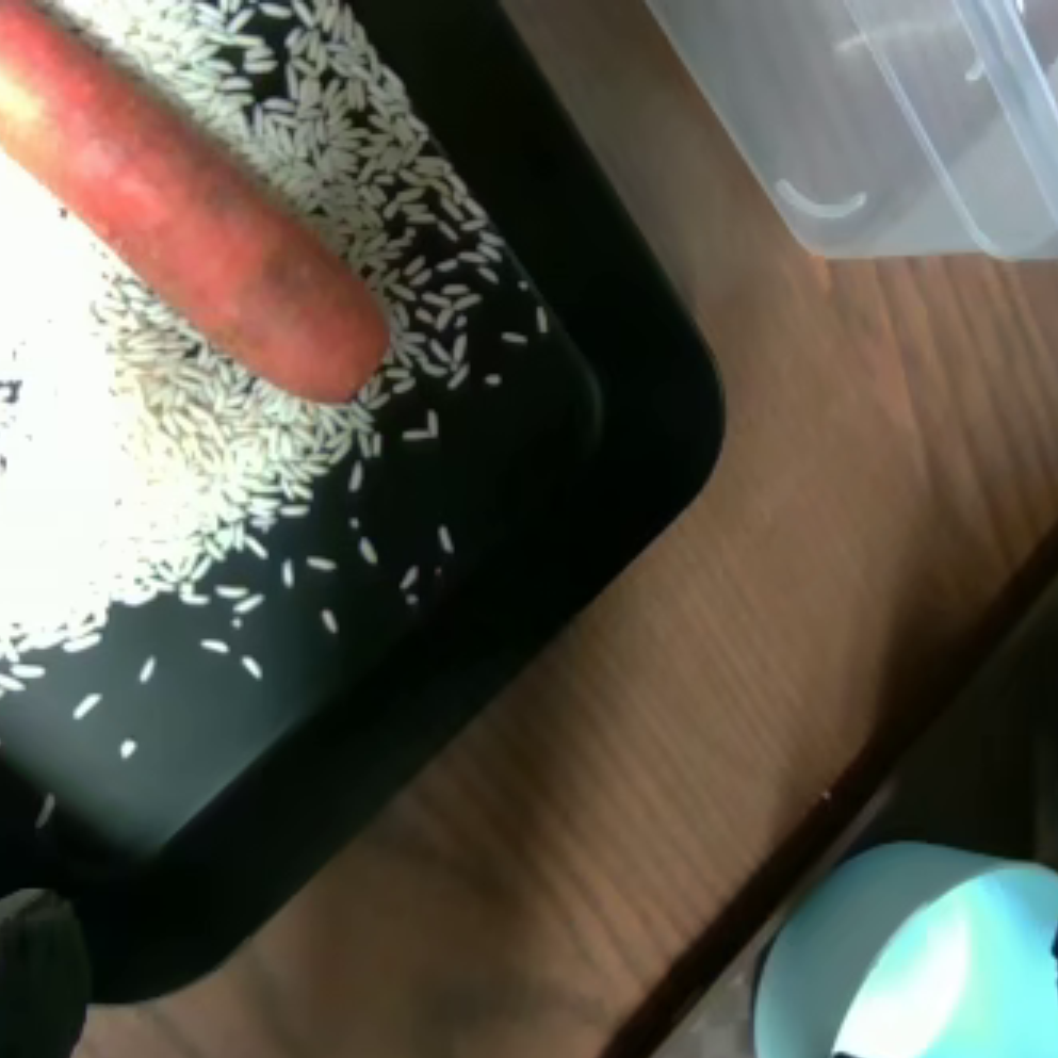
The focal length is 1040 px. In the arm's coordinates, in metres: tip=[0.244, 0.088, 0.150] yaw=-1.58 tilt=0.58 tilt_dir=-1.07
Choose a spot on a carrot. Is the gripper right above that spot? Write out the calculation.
Carrot: at (110, 177)
Spot straight below the gripper: (221, 610)
Gap right in the image ≈ -0.020 m
Gap up in the image ≈ 0.085 m
Image right, in the arm's axes = (cos(yaw), sin(yaw)) = (cos(-1.58), sin(-1.58)) = (-0.009, -1.000)
Image up, in the arm's axes = (-sin(yaw), cos(yaw)) = (1.000, -0.009)
Move = gap right · image right + gap up · image up = -0.020 · (-0.009, -1.000) + 0.085 · (1.000, -0.009) = (0.085, 0.019) m
Goal = tip + move = (0.244, 0.088) + (0.085, 0.019) = (0.329, 0.107) m
Distance to move = √(0.085² + 0.019²) = 0.087 m
Lined up (within 0.02 m)? 0.087 ≥ 0.02, so no
